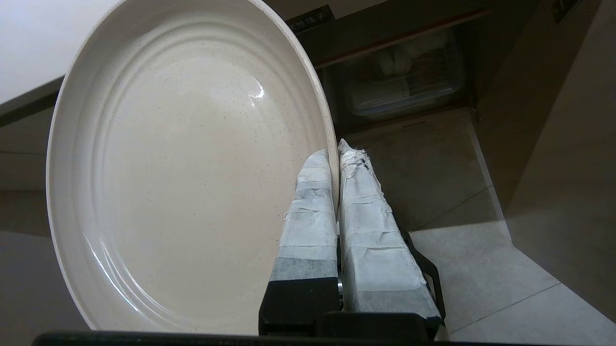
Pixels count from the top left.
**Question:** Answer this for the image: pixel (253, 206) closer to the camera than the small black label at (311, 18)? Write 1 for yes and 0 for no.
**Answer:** 1

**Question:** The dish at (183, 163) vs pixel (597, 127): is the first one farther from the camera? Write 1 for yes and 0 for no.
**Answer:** 0

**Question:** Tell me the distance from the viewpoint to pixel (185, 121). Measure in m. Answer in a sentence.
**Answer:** The camera is separated from pixel (185, 121) by 0.191 m.

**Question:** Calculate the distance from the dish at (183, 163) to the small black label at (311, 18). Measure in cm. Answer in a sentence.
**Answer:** The dish at (183, 163) and the small black label at (311, 18) are 19.6 cm apart.

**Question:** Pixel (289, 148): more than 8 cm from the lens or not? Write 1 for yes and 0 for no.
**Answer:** 1

